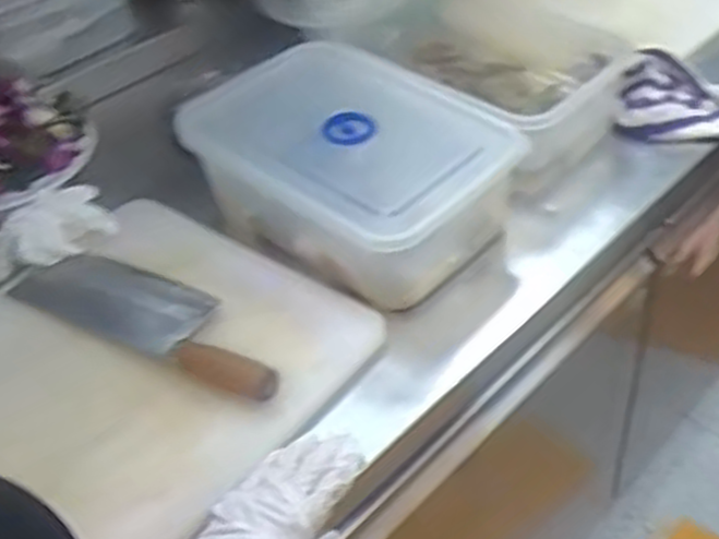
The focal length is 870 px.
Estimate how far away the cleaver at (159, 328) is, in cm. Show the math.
Endpoints: (27, 270), (278, 380)
Actual size ≈ 25.3 cm
Size in the image = √((278 − 27)² + (380 − 270)²) = 274 px
Depth = focal length × actual size ÷ size in the image = 870 × 25.3 ÷ 274 = 80.3 cm
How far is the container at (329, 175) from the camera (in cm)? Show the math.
Endpoints: (200, 95), (489, 244)
Actual size ≈ 33.7 cm
Size in the image = √((489 − 200)² + (244 − 95)²) = 325 px
Depth = focal length × actual size ÷ size in the image = 870 × 33.7 ÷ 325 = 90.2 cm
